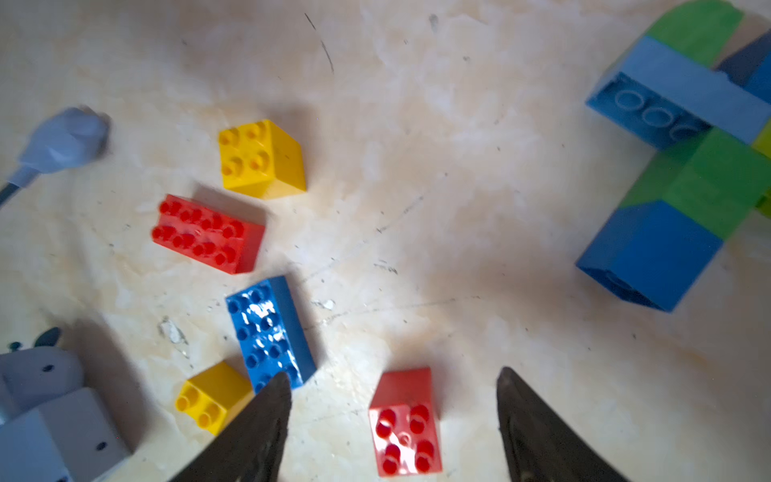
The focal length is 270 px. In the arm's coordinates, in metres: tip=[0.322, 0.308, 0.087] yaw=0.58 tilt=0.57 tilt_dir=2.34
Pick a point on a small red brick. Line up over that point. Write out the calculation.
Small red brick: pixel (403, 422)
Spot straight below the gripper: (403, 335)
Offset right in the image ≈ 0.003 m
Offset up in the image ≈ -0.030 m
Image right, in the arm's axes = (cos(yaw), sin(yaw)) = (cos(0.58), sin(0.58)) = (0.836, 0.548)
Image up, in the arm's axes = (-sin(yaw), cos(yaw)) = (-0.548, 0.836)
Move = offset right × image right + offset up × image up = 0.003 × (0.836, 0.548) + (-0.030) × (-0.548, 0.836) = (0.019, -0.023) m
Target = tip + move = (0.322, 0.308) + (0.019, -0.023) = (0.341, 0.285) m
Distance to move = √(0.019² + (-0.023)²) = 0.030 m
Already lined up (within 0.02 m)? 0.030 ≥ 0.02, so no
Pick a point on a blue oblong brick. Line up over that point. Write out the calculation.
Blue oblong brick: pixel (269, 330)
Spot straight below the gripper: (403, 335)
Offset right in the image ≈ -0.077 m
Offset up in the image ≈ 0.004 m
Image right, in the arm's axes = (cos(yaw), sin(yaw)) = (cos(0.58), sin(0.58)) = (0.836, 0.548)
Image up, in the arm's axes = (-sin(yaw), cos(yaw)) = (-0.548, 0.836)
Move = offset right × image right + offset up × image up = -0.077 × (0.836, 0.548) + 0.004 × (-0.548, 0.836) = (-0.067, -0.039) m
Target = tip + move = (0.322, 0.308) + (-0.067, -0.039) = (0.255, 0.269) m
Distance to move = √((-0.067)² + (-0.039)²) = 0.078 m
Already lined up (within 0.02 m)? 0.078 ≥ 0.02, so no
